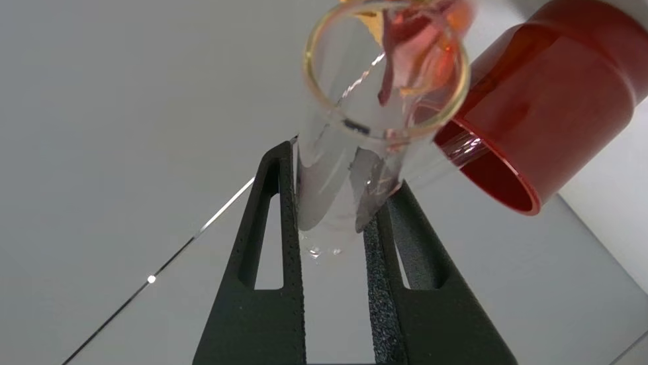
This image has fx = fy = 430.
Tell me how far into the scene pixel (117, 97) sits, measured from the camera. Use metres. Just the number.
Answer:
0.394
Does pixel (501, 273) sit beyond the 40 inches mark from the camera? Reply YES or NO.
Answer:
NO
